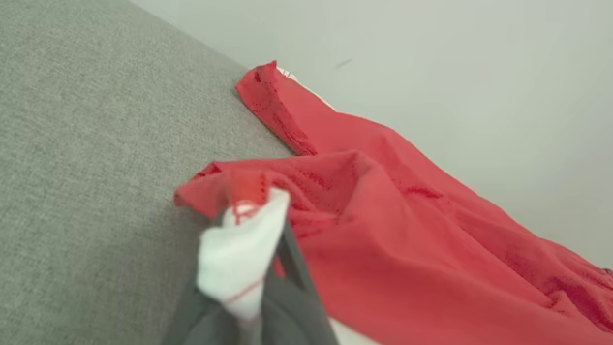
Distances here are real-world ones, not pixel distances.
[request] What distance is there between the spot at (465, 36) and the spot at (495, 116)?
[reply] 124 mm
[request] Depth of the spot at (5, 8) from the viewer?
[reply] 214 mm
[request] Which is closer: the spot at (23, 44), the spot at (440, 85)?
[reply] the spot at (23, 44)
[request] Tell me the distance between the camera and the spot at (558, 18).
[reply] 561 mm
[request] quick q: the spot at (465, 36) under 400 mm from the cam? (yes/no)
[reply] no
